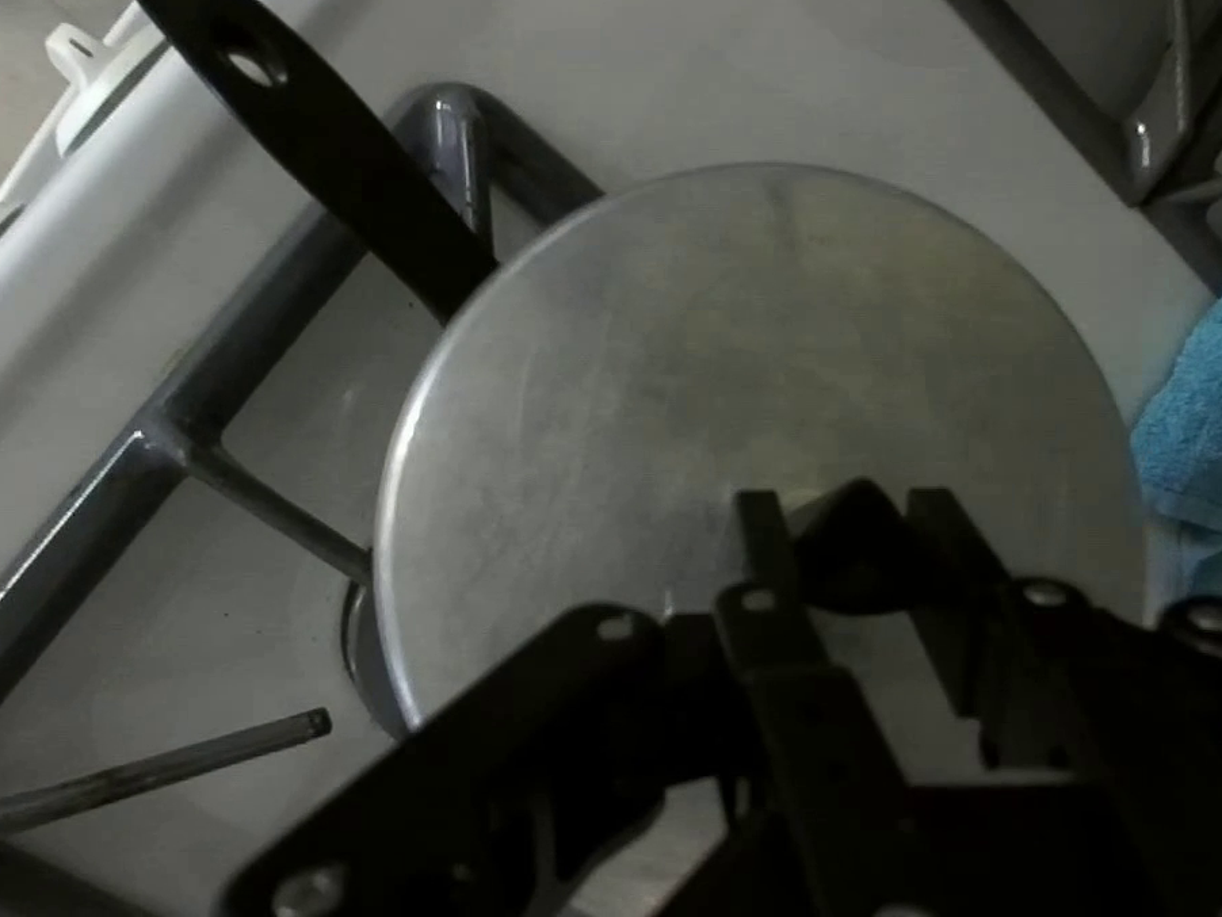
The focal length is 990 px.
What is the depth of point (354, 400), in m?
0.298
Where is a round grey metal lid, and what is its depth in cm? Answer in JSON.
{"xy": [764, 329], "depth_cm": 18.1}
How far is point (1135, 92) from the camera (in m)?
0.387
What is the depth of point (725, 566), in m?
0.174
